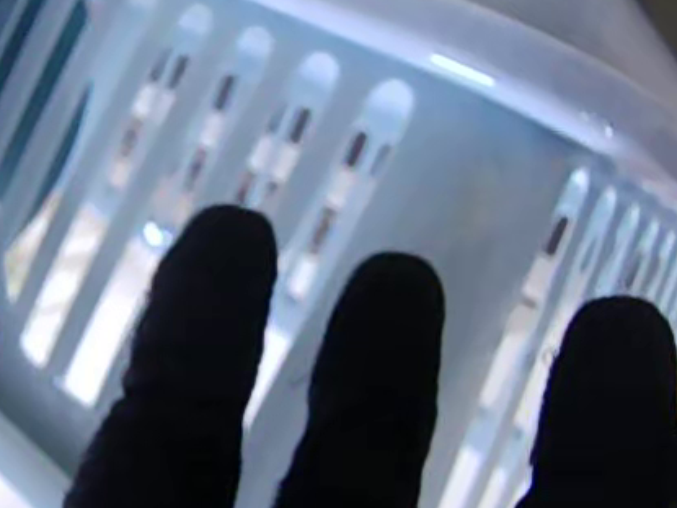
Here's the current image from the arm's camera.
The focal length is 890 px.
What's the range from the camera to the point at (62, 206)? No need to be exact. Approx. 23 cm.
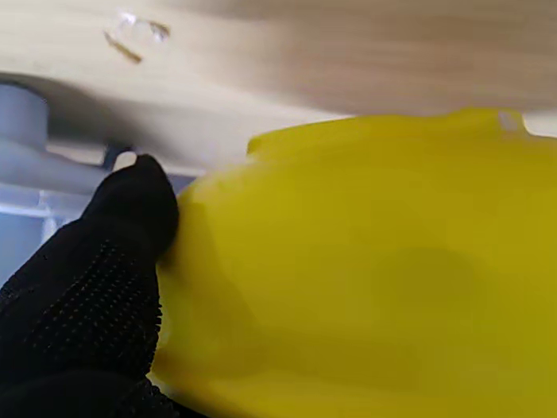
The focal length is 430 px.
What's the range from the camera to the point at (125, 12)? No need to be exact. Approx. 13 cm.
